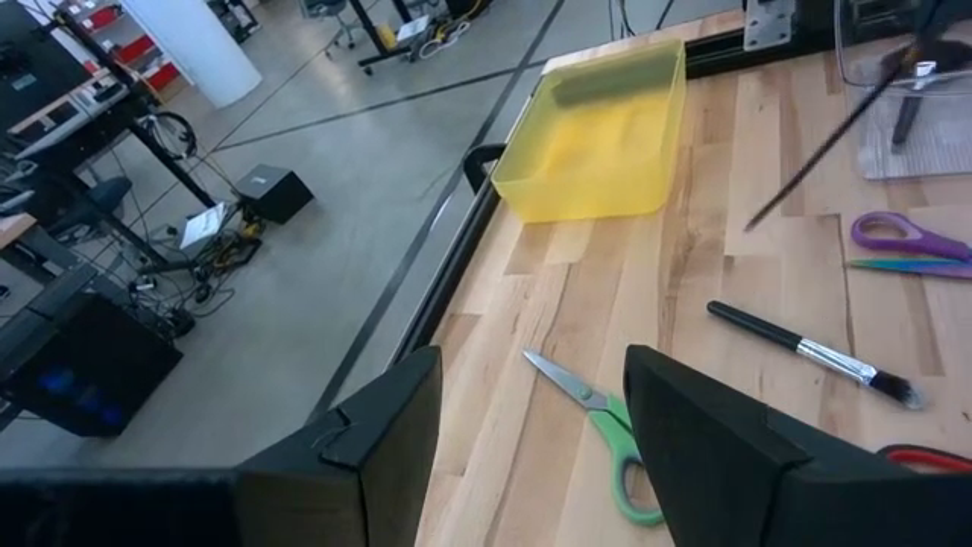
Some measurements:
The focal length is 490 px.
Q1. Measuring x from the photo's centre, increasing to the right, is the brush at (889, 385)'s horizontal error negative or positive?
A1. positive

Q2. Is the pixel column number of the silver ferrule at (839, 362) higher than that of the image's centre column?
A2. yes

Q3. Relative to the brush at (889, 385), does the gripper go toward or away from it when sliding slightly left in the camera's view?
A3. away from

